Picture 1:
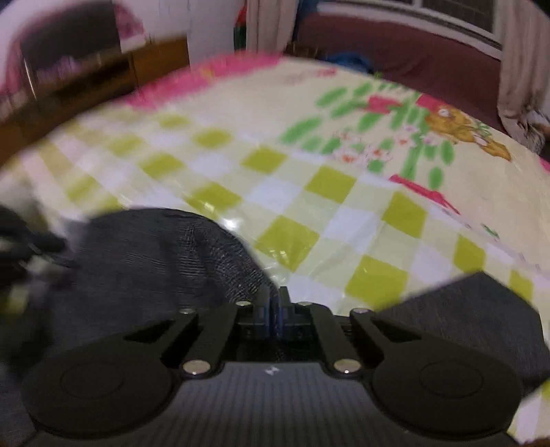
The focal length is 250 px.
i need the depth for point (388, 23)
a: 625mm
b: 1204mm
b
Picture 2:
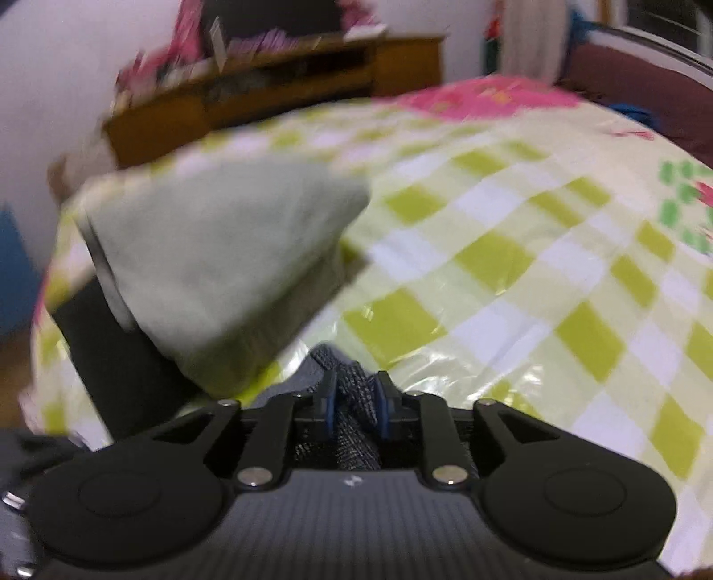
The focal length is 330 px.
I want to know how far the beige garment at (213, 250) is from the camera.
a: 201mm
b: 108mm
a
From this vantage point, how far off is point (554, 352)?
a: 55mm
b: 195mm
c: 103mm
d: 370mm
b
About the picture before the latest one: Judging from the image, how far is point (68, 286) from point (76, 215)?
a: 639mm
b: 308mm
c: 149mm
c
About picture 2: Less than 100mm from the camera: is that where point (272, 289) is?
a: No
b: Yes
a
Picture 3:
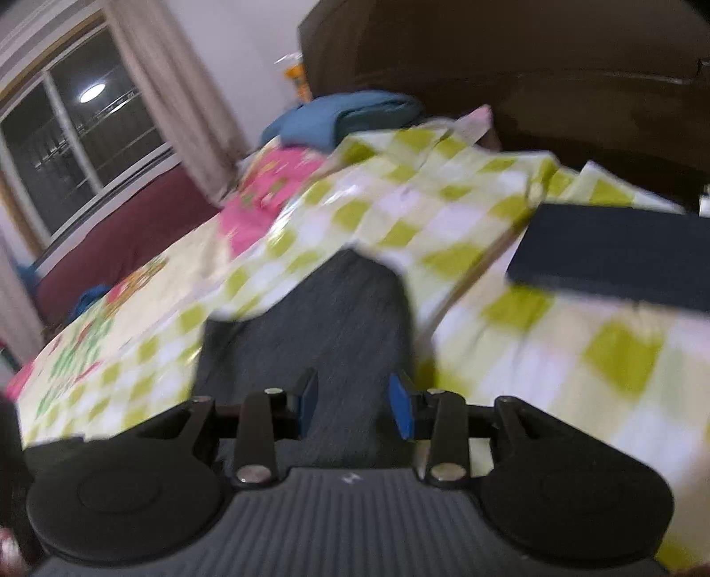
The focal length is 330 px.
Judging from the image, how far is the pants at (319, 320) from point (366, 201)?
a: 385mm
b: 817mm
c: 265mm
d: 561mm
c
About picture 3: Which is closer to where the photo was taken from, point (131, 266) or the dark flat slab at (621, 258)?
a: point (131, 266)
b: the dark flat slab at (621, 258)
b
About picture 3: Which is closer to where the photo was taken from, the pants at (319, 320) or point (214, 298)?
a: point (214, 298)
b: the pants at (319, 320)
b
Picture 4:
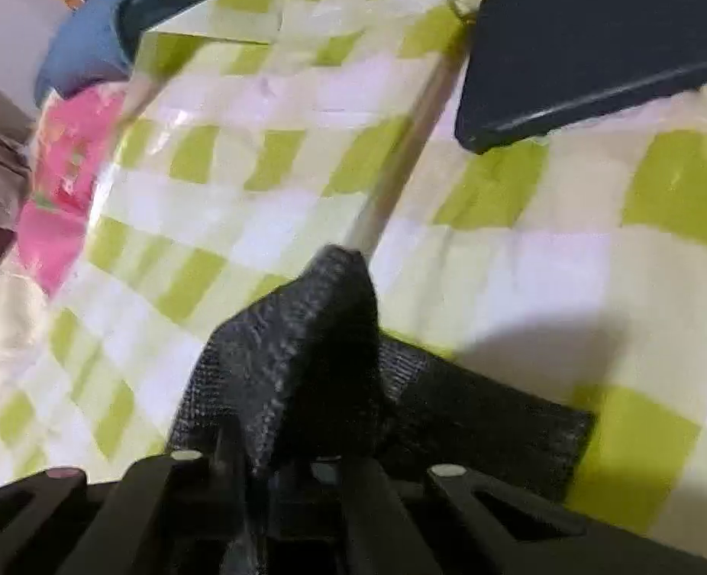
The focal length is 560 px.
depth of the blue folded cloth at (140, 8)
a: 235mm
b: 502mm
b
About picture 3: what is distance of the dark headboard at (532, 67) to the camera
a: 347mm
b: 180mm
a
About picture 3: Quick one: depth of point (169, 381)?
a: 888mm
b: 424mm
b
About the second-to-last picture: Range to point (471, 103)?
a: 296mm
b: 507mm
b
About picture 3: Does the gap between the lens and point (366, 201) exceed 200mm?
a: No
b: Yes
b
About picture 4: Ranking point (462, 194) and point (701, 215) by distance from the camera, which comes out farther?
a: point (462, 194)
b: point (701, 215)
a
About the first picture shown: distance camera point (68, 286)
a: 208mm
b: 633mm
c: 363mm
a
